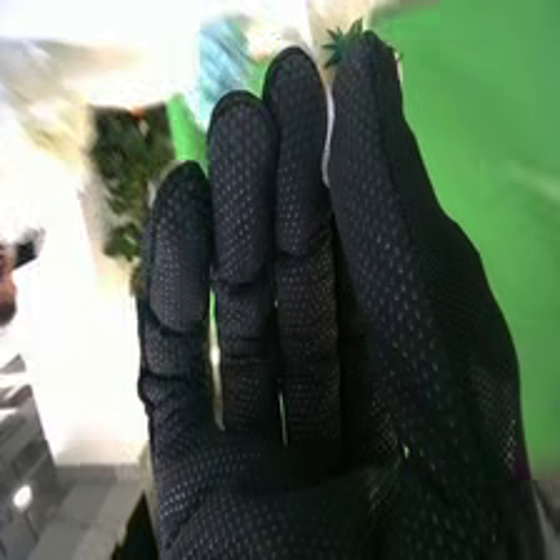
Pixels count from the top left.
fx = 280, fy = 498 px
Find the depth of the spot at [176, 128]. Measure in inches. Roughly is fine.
48 inches

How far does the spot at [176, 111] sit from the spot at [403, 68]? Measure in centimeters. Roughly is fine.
89 centimeters

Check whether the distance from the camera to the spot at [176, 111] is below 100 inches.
yep

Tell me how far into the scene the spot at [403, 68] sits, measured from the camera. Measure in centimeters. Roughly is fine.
91 centimeters

